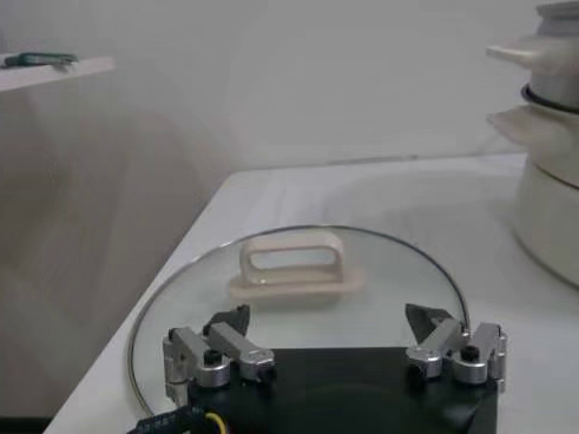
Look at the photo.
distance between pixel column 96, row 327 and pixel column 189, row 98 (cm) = 58.1
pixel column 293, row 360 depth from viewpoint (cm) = 16.0
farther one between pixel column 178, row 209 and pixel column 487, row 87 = pixel column 178, row 209
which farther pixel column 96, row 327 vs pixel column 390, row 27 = pixel column 96, row 327
